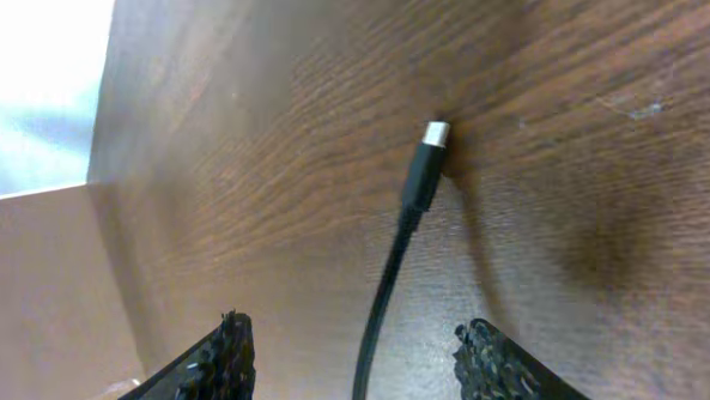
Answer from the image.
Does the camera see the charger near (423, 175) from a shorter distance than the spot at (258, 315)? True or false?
true

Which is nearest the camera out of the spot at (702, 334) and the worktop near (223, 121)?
the spot at (702, 334)

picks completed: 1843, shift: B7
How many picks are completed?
1843

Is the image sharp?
no, it's rather blurry

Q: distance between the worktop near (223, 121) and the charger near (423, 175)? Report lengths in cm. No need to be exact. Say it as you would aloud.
sixteen centimetres

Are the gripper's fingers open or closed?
open

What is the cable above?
a brown wood-grain surface

